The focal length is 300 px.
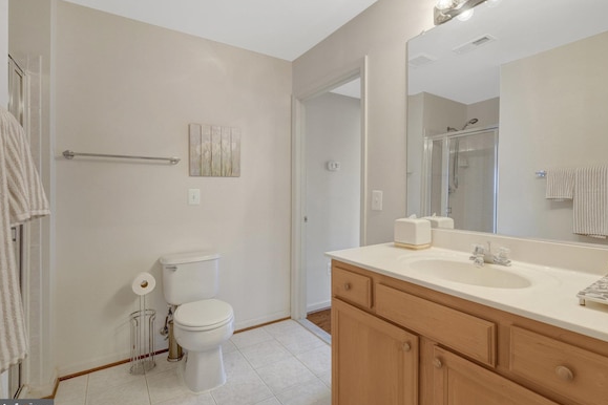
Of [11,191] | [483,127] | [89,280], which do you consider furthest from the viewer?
[89,280]

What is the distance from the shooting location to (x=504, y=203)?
1.31 meters

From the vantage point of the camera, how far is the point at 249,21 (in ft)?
6.86

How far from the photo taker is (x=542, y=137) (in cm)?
116

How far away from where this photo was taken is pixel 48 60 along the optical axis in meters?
1.78

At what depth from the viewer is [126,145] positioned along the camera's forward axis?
2107 mm

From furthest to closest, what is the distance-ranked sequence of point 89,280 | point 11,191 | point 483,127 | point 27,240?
1. point 89,280
2. point 27,240
3. point 483,127
4. point 11,191

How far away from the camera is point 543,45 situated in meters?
1.15

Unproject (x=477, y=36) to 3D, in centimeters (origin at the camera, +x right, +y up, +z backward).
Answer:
(84, 80, -138)

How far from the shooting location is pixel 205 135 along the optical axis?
2348 millimetres

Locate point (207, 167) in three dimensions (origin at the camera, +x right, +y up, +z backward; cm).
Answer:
(-76, 28, -237)

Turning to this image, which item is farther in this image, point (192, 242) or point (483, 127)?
point (192, 242)

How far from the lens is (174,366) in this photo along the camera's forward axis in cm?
208

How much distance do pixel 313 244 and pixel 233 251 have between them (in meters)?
0.89

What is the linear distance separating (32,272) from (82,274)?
0.96 ft

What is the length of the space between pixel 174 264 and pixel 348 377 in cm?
137

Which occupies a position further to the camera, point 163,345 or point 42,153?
point 163,345

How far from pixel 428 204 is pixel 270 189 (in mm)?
1452

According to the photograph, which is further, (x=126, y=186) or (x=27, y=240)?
(x=126, y=186)

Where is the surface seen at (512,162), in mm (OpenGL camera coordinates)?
(933, 180, -1274)

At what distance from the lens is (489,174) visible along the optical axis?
137cm

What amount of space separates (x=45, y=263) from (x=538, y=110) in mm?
2641

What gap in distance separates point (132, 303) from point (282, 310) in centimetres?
122
